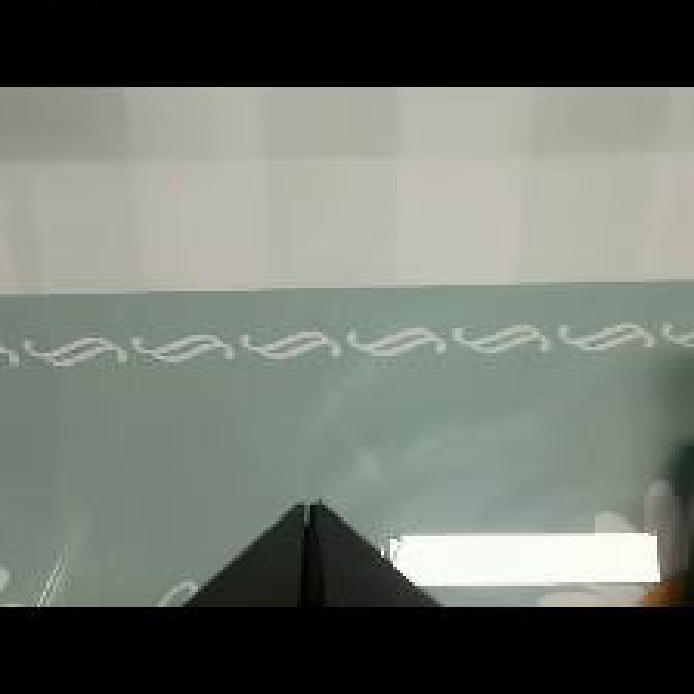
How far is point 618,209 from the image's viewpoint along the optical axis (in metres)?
0.24

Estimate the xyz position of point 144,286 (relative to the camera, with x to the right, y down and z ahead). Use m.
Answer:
(-0.052, -0.033, 0.236)

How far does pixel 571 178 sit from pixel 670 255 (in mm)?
46

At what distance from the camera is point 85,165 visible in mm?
220

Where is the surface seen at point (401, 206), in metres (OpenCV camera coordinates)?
(0.033, -0.059, 0.231)

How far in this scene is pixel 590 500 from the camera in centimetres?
28.0

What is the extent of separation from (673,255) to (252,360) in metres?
0.15

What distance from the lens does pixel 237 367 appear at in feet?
0.82

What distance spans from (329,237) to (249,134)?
0.04m

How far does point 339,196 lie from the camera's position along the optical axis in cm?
22.9

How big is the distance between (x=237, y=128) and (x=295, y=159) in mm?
20

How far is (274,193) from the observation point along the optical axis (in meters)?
0.23

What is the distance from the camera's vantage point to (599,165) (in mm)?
230

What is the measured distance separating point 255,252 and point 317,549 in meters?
0.11

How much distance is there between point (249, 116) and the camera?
0.22 m

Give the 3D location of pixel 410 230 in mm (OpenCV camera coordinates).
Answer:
(36, -51, 235)

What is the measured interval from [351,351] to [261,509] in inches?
2.85

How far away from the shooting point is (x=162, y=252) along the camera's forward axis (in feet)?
0.76
